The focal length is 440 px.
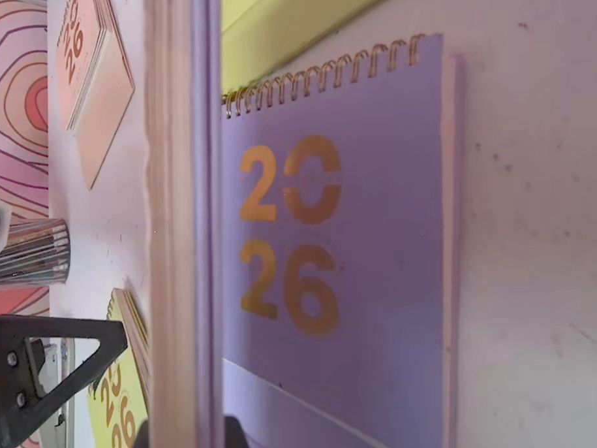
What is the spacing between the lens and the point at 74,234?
0.520 meters

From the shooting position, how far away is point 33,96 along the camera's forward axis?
0.664 metres

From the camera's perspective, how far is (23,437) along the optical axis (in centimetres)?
22.0

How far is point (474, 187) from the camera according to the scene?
169 mm

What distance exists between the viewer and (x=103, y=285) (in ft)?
1.440

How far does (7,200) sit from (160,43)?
28.92 inches

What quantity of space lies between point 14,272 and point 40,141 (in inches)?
11.12

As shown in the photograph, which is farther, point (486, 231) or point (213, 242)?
point (486, 231)

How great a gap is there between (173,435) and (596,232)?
0.131 meters

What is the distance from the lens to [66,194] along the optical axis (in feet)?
1.787

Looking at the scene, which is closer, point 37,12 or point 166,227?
point 166,227

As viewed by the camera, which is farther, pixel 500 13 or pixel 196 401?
pixel 500 13

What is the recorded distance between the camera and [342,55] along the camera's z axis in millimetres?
202

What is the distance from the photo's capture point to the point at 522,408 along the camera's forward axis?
16.2cm

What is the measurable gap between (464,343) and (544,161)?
0.063 m

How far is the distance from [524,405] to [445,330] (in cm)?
2.9

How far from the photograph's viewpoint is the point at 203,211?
62 mm

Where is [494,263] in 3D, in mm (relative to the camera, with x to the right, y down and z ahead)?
(62, 11, 165)

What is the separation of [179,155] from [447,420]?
5.99 inches

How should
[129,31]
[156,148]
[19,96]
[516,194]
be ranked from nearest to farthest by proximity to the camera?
1. [156,148]
2. [516,194]
3. [129,31]
4. [19,96]

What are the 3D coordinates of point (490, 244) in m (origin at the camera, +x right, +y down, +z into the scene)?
(0.061, 0.006, 0.166)

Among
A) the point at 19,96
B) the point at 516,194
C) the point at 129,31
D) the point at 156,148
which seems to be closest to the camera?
the point at 156,148

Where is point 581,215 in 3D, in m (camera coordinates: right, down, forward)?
(0.078, -0.003, 0.148)
